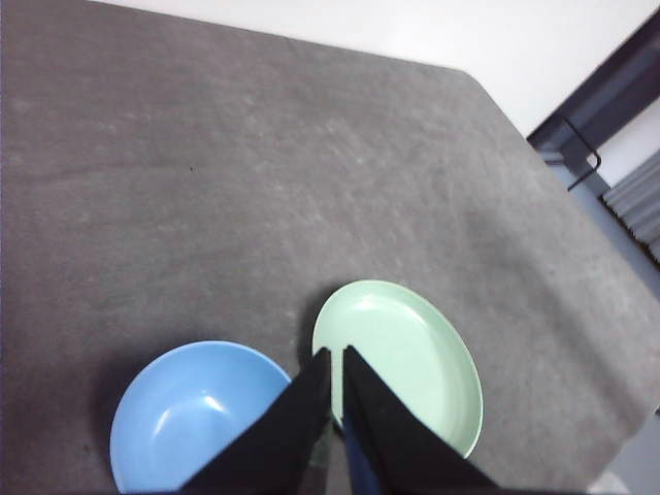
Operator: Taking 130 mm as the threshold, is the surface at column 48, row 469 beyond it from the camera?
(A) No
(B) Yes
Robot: (B)
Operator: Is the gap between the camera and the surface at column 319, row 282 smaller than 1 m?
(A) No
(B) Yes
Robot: (B)
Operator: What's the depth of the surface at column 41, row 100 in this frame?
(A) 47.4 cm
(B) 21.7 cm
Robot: (A)
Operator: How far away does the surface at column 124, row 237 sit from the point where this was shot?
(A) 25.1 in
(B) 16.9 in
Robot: (B)
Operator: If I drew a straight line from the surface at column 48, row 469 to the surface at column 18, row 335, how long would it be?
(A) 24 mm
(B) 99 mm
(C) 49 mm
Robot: (B)
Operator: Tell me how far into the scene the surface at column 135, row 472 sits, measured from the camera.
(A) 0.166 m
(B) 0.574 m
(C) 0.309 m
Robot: (C)
